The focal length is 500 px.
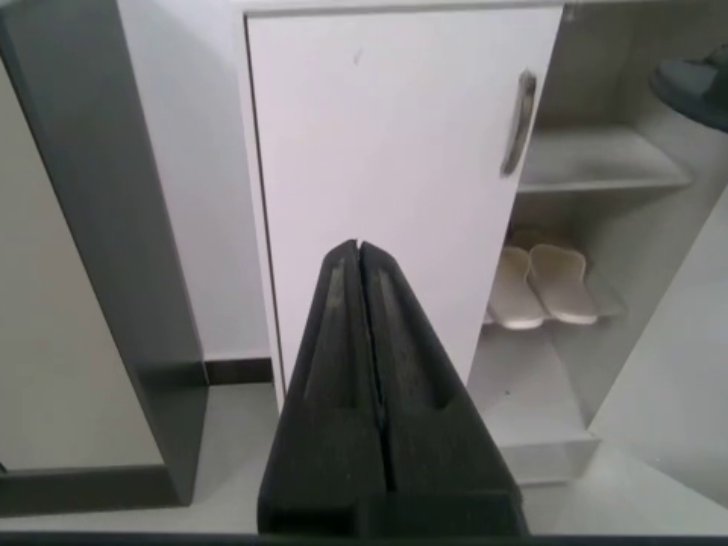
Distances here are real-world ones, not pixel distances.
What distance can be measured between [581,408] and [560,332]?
14.5 centimetres

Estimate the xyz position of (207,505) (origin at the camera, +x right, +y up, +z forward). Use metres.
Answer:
(-0.292, -0.434, 0.893)

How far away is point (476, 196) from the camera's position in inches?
21.13

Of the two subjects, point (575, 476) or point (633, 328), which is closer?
point (633, 328)

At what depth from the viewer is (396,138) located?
482 millimetres

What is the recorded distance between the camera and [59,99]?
1.525ft

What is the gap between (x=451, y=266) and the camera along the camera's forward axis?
59.2cm

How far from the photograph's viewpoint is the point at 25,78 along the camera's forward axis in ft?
1.323

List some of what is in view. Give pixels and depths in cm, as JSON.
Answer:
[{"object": "white shelf", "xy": [602, 160], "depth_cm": 68.6}]

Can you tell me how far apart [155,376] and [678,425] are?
793 mm

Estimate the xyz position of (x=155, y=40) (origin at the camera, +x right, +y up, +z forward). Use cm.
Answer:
(-28.7, 32.1, 66.3)

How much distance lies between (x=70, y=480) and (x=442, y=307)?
30.18 inches

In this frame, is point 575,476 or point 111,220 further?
point 575,476

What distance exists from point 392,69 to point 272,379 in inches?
32.54

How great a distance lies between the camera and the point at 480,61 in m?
0.450

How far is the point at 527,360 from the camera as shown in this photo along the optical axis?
0.992m

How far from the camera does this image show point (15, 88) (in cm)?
40.4

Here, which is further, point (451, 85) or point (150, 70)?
point (150, 70)
